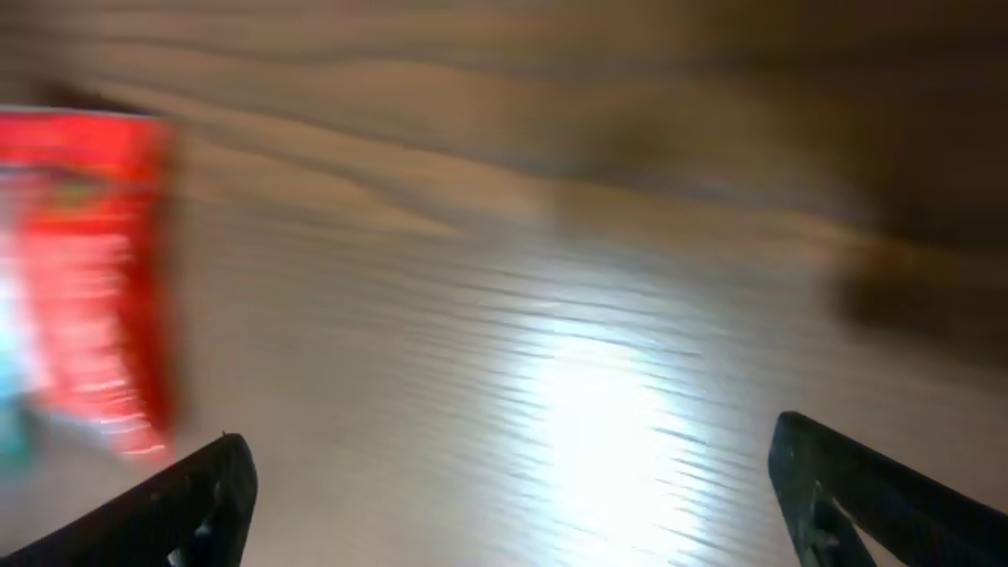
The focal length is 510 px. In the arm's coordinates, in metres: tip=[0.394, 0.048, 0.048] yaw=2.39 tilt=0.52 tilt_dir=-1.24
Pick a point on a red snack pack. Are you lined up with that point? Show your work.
Red snack pack: pixel (85, 237)
Going straight down, the gripper lands at: (594, 368)
Error right in the image: about -0.207 m
Error up in the image: about 0.031 m
Image right, in the arm's axes = (cos(yaw), sin(yaw)) = (cos(2.39), sin(2.39)) = (-0.731, 0.683)
Image up, in the arm's axes = (-sin(yaw), cos(yaw)) = (-0.683, -0.731)
Move = error right * image right + error up * image up = -0.207 * (-0.731, 0.683) + 0.031 * (-0.683, -0.731) = (0.130, -0.164) m
Goal = tip + move = (0.394, 0.048) + (0.130, -0.164) = (0.524, -0.116) m
Length of the move = sqrt(0.130^2 + (-0.164)^2) = 0.209 m
Lined up (within 0.02 m)? 0.209 >= 0.02, so no
